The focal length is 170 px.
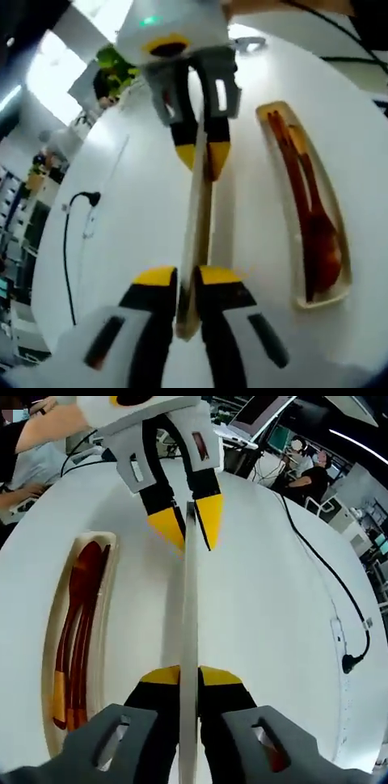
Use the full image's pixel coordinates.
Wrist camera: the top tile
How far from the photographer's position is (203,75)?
0.388 ft

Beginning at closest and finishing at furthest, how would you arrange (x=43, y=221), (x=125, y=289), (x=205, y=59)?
(x=205, y=59) → (x=125, y=289) → (x=43, y=221)

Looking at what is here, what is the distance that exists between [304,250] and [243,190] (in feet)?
0.305

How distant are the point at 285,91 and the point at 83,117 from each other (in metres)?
3.442

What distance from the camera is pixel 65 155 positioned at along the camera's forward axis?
70.64 inches

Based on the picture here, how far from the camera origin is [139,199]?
0.269m

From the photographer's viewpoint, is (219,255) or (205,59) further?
(219,255)

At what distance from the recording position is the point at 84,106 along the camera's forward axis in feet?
6.980

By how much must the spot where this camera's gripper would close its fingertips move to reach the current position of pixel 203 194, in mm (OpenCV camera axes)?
(16, -48, 15)

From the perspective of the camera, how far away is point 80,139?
2107 mm

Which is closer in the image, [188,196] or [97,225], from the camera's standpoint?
[188,196]

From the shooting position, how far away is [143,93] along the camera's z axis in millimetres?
665

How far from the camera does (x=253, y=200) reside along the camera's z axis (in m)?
0.172

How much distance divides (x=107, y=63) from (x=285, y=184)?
0.896 m

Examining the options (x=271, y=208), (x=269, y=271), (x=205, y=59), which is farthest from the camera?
(x=271, y=208)

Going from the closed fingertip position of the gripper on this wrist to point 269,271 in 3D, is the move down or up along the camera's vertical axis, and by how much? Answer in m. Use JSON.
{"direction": "down", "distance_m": 0.021}

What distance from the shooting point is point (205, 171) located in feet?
0.490

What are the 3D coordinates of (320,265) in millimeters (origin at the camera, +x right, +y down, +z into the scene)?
(108, 61, 104)

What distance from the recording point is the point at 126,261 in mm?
218

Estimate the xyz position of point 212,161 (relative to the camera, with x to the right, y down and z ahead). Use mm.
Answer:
(18, -31, 160)

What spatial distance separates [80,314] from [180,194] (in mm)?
311

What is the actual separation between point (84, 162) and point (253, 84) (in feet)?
2.227

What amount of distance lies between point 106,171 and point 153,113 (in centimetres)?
21.0

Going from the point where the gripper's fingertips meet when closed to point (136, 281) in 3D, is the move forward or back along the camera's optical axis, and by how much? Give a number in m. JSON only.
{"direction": "back", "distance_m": 0.046}

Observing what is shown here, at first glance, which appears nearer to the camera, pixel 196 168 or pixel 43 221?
pixel 196 168

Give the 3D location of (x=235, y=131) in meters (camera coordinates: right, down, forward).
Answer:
(0.063, -0.094, 0.236)

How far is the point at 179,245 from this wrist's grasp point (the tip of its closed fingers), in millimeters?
67
